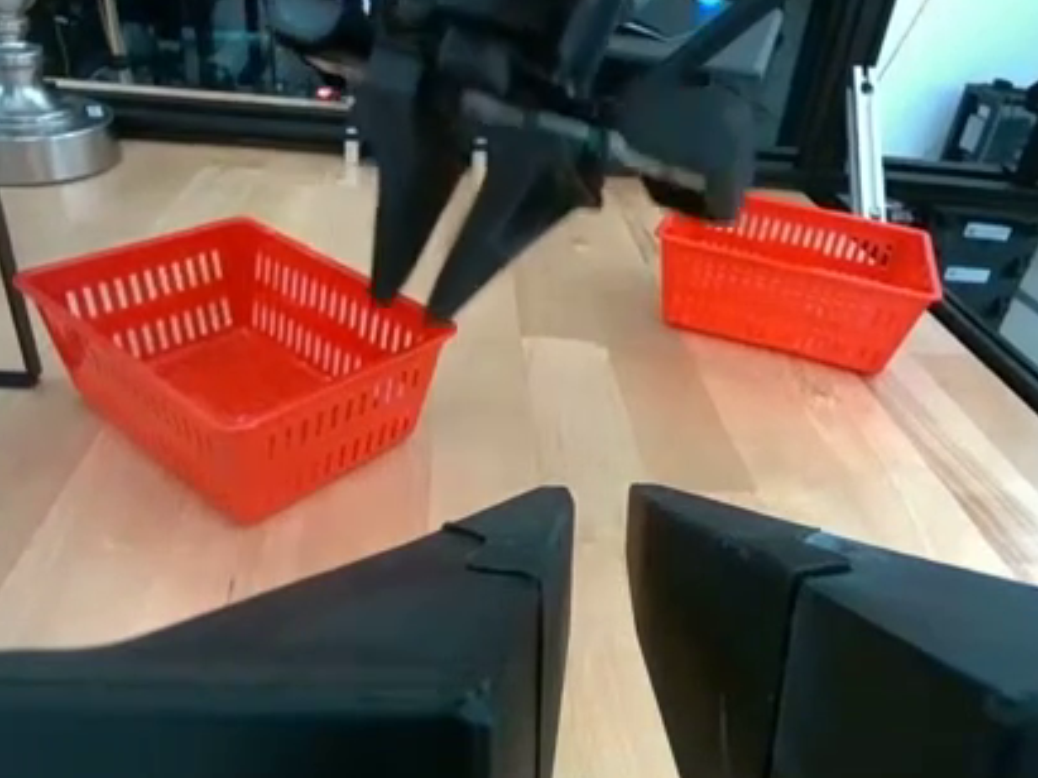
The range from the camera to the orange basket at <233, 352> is 40.9 cm.
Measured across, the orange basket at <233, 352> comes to 15.9 cm.
